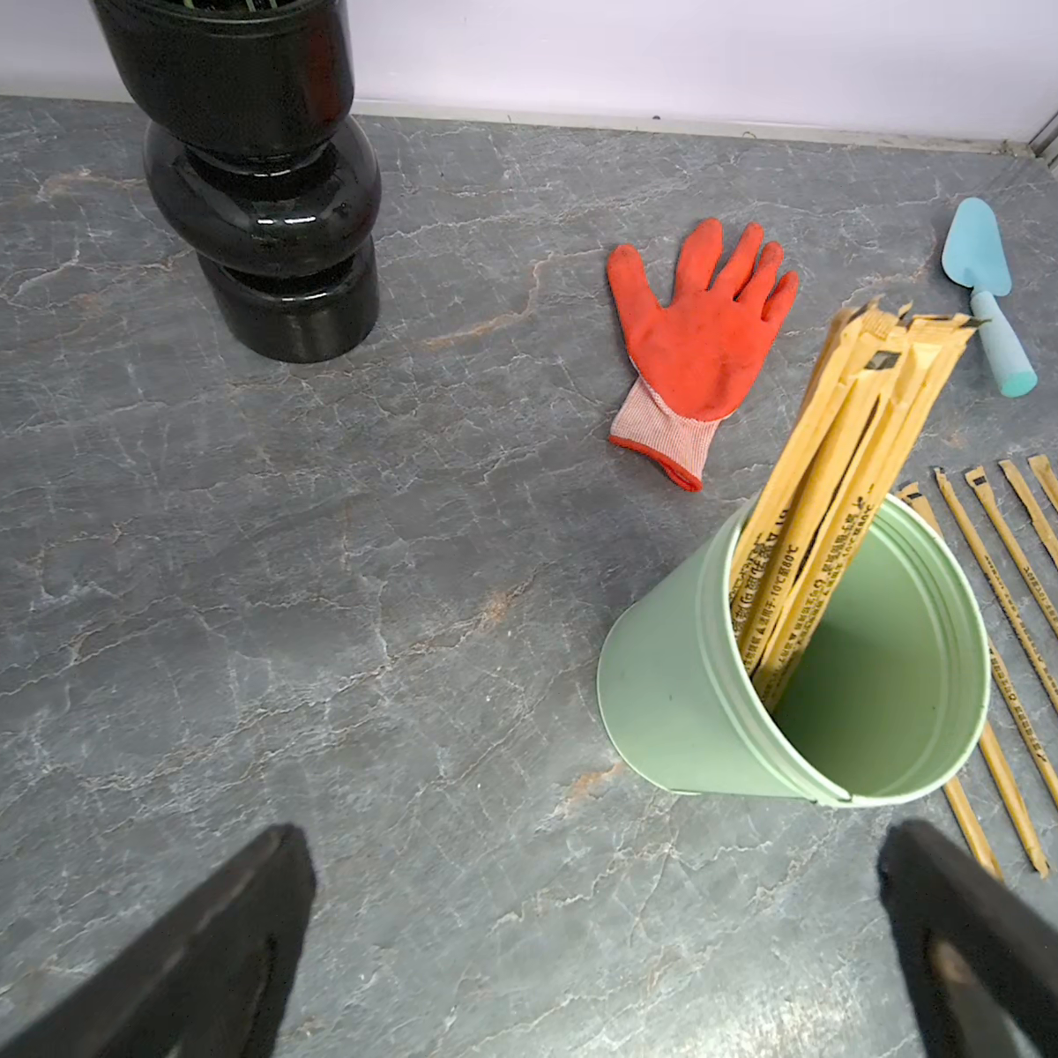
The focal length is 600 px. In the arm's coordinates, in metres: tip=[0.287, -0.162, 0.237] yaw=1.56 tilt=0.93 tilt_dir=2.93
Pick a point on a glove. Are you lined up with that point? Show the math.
Glove: at (708, 339)
Where the gripper would land if it went straight down: (469, 831)
Offset right in the image ≈ 0.143 m
Offset up in the image ≈ 0.296 m
Image right, in the arm's axes = (cos(yaw), sin(yaw)) = (cos(1.56), sin(1.56)) = (0.011, 1.000)
Image up, in the arm's axes = (-sin(yaw), cos(yaw)) = (-1.000, 0.011)
Move = offset right × image right + offset up × image up = 0.143 × (0.011, 1.000) + 0.296 × (-1.000, 0.011) = (-0.294, 0.146) m
Goal = tip + move = (0.287, -0.162) + (-0.294, 0.146) = (-0.007, -0.016) m
Length of the move = √((-0.294)² + 0.146²) = 0.328 m
Lined up (within 0.02 m)? 0.328 ≥ 0.02, so no
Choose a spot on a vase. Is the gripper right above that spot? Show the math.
Vase: at (273, 209)
Where the gripper would land if it went straight down: (469, 831)
Offset right in the image ≈ -0.117 m
Offset up in the image ≈ 0.243 m
Image right, in the arm's axes = (cos(yaw), sin(yaw)) = (cos(1.56), sin(1.56)) = (0.011, 1.000)
Image up, in the arm's axes = (-sin(yaw), cos(yaw)) = (-1.000, 0.011)
Move = offset right × image right + offset up × image up = -0.117 × (0.011, 1.000) + 0.243 × (-1.000, 0.011) = (-0.244, -0.114) m
Goal = tip + move = (0.287, -0.162) + (-0.244, -0.114) = (0.043, -0.276) m
Length of the move = √((-0.244)² + (-0.114)²) = 0.269 m
Lined up (within 0.02 m)? 0.269 ≥ 0.02, so no
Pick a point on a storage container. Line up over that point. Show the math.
Storage container: at (673, 680)
Where the gripper would land if it went straight down: (469, 831)
Offset right in the image ≈ 0.062 m
Offset up in the image ≈ 0.051 m
Image right, in the arm's axes = (cos(yaw), sin(yaw)) = (cos(1.56), sin(1.56)) = (0.011, 1.000)
Image up, in the arm's axes = (-sin(yaw), cos(yaw)) = (-1.000, 0.011)
Move = offset right × image right + offset up × image up = 0.062 × (0.011, 1.000) + 0.051 × (-1.000, 0.011) = (-0.050, 0.063) m
Goal = tip + move = (0.287, -0.162) + (-0.050, 0.063) = (0.237, -0.099) m
Length of the move = √((-0.050)² + 0.063²) = 0.080 m
Lined up to begin with (within 0.02 m)? 0.080 ≥ 0.02, so no
